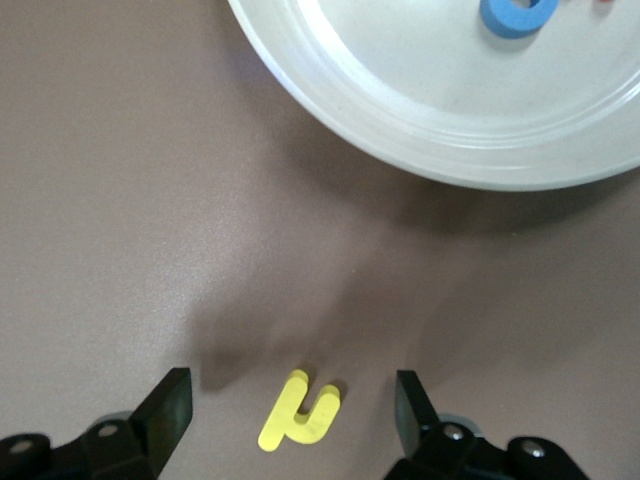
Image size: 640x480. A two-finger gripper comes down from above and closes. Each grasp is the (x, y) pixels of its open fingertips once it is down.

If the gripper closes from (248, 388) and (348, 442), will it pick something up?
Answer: Yes

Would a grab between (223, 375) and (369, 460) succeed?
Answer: Yes

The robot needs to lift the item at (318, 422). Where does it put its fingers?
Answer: [[249, 391], [349, 438]]

